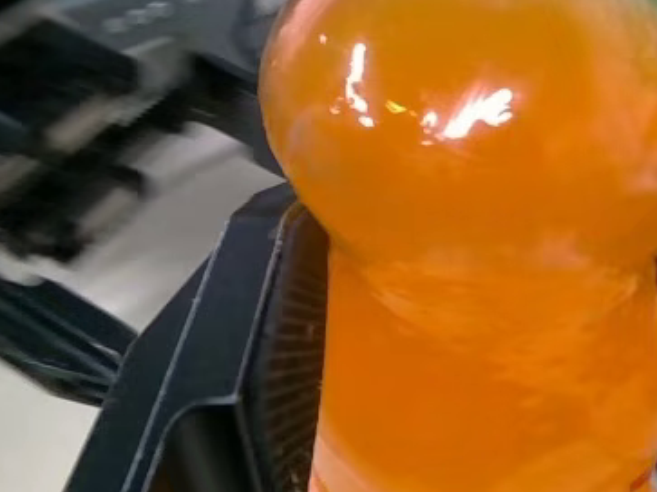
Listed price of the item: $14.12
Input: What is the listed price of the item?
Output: The listed price is $14.12.
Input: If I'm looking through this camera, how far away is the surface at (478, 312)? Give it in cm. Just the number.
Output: 8
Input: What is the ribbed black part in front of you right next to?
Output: A shiny orange object
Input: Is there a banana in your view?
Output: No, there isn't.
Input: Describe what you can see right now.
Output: A shiny orange object, which looks like a bottle or container of orange liquid, fills the right side of the view. A black part with a ribbed surface is right beside it. The background is blurry, with dark shapes over a pale surface.
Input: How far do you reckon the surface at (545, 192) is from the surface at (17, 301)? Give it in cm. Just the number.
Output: 13
